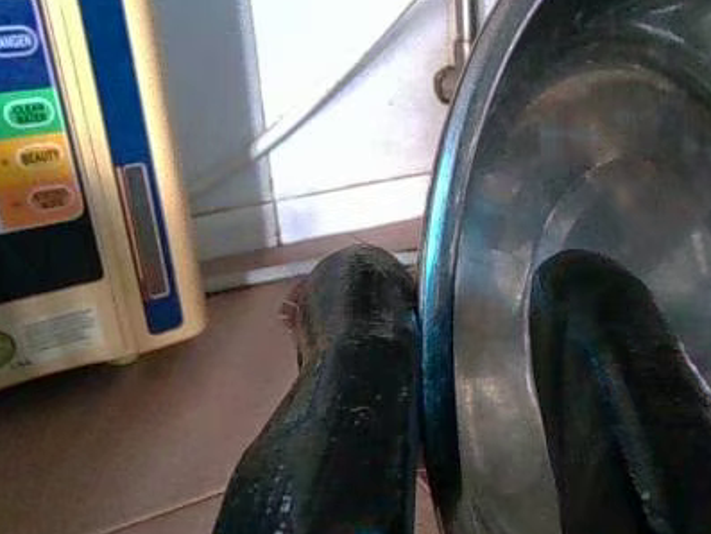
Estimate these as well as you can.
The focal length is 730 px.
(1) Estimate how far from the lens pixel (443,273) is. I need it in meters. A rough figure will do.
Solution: 0.09
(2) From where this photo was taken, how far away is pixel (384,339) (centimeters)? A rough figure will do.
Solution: 8
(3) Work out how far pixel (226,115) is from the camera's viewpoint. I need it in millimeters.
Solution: 529
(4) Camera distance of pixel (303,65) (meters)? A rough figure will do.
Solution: 0.54
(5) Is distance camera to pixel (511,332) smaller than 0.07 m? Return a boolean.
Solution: False
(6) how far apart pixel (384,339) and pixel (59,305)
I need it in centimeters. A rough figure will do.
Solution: 31
